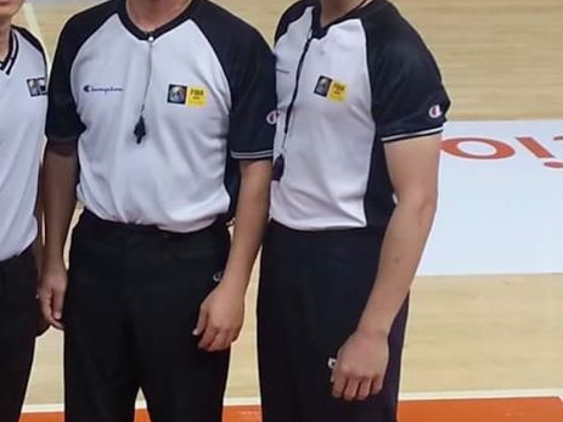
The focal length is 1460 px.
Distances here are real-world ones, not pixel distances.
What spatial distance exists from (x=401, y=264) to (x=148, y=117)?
0.57 meters

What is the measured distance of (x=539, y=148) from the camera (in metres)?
6.63

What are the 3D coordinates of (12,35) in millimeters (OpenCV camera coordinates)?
(-531, -346, 2855)

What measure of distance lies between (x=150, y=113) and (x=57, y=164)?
10.5 inches

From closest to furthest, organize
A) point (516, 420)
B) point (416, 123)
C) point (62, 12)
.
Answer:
point (416, 123) → point (516, 420) → point (62, 12)

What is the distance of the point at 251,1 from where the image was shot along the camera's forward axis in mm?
8869

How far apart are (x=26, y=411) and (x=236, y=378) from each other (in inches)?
26.2

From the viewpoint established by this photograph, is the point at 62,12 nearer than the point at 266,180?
No

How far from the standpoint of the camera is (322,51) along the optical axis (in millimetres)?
2818

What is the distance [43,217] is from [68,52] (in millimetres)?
374

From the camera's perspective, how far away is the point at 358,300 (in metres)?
2.92

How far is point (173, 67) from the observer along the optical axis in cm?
285

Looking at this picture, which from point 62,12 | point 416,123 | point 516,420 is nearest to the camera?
point 416,123

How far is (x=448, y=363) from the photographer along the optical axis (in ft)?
15.3

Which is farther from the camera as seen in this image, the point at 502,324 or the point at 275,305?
the point at 502,324

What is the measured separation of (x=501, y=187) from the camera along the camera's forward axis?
6.13m

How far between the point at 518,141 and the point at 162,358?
156 inches

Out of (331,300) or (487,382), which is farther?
(487,382)

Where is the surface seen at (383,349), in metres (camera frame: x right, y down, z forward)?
(0.19, 0.26, 2.85)

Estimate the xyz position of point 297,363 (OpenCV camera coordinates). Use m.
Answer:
(0.03, 0.31, 2.99)

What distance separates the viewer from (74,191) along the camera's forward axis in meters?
3.05

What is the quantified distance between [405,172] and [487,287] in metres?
2.54

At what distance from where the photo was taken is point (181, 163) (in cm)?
290
